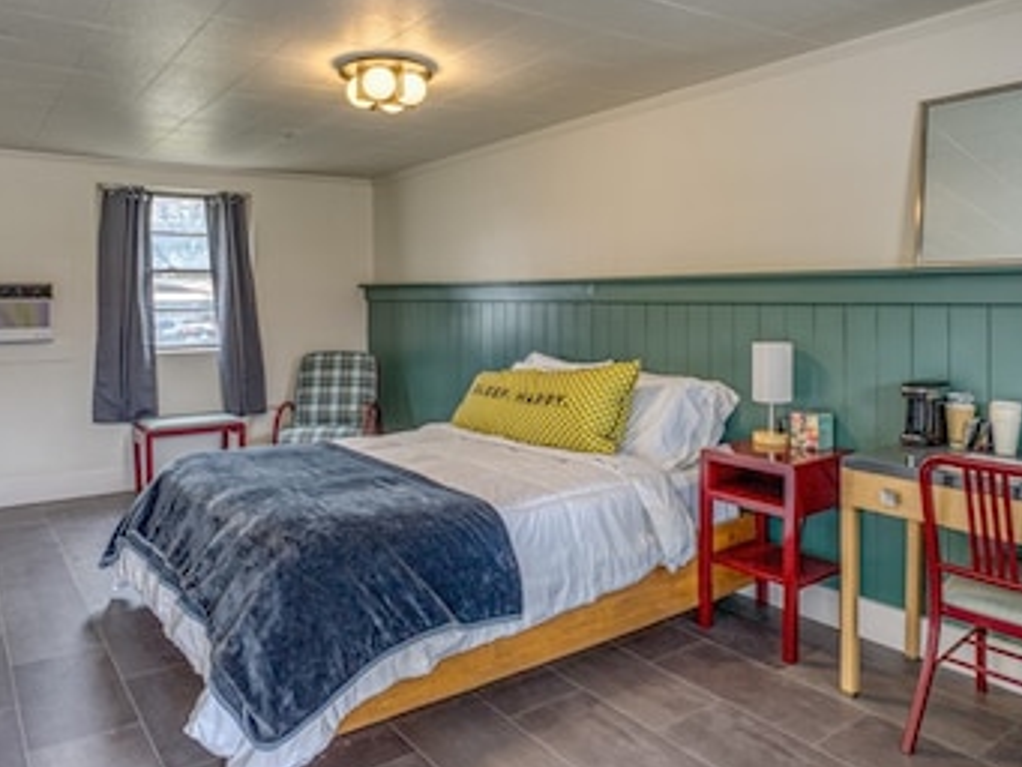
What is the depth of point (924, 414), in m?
2.977
